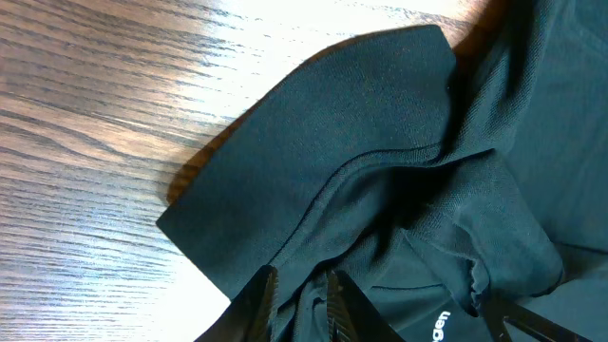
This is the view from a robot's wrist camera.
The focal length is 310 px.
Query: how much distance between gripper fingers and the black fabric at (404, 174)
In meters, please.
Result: 0.089 m
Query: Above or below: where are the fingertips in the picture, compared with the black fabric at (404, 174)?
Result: below
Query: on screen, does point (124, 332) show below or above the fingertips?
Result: below
